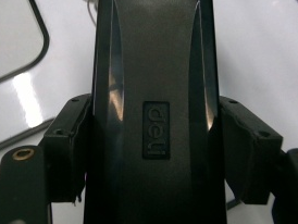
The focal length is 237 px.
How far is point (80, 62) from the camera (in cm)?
15.0
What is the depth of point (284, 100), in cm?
13.6
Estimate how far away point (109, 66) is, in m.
0.082
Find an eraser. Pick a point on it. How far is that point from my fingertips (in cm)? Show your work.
Where the fingertips would meet: at (145, 107), depth ≈ 11.2 cm
Eraser: at (152, 98), depth ≈ 7.9 cm
Ahead = object depth − fingertip depth = 7.9 − 11.2 = -3.3 cm
Right of the fingertips ≈ 0.0 cm
Down from the fingertips ≈ -0.5 cm
Total distance = √(ahead² + right² + down²) = √((-3.3)² + 0.0² + (-0.5)²) = 3.3 cm
